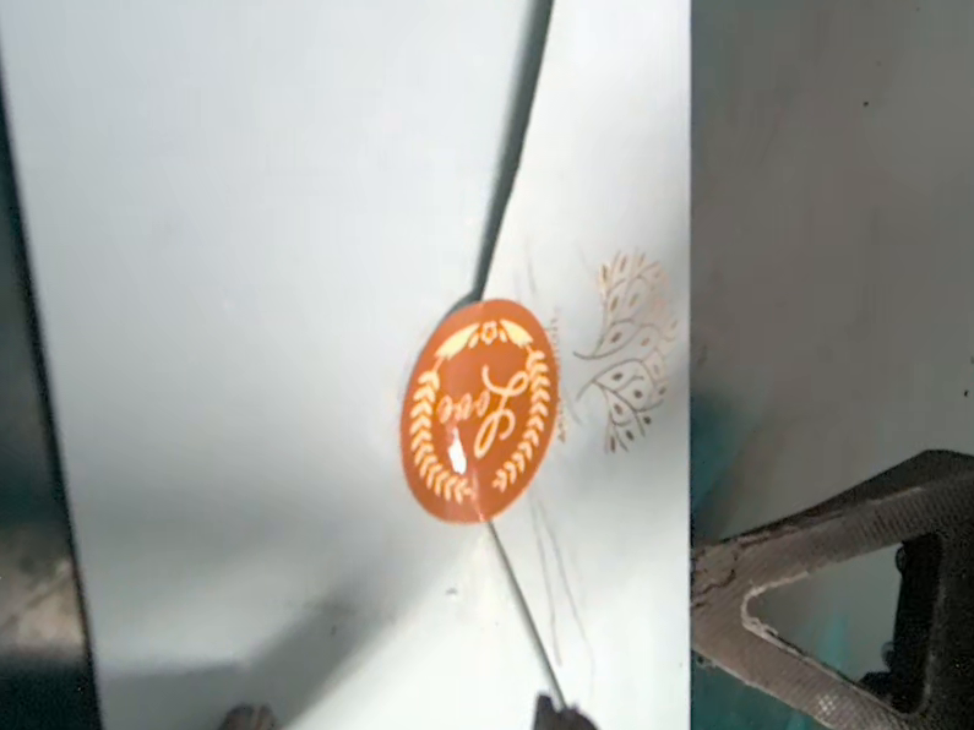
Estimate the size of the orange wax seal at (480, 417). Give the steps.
Real size ≈ 2.9 cm
Opposite edges: (480, 303), (480, 521)
Size in the image = 521 - 303 = 218 px
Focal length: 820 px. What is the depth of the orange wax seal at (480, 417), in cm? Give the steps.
Depth = focal length * real size / size in the image = 820 * 2.9 / 218 = 10.9 cm
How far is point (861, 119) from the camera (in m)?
0.199
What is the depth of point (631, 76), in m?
0.129
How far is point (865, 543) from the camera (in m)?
0.166
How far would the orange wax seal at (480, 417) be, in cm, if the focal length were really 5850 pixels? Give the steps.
Depth = focal length * real size / size in the image = 5850 * 2.9 / 218 = 77.8 cm
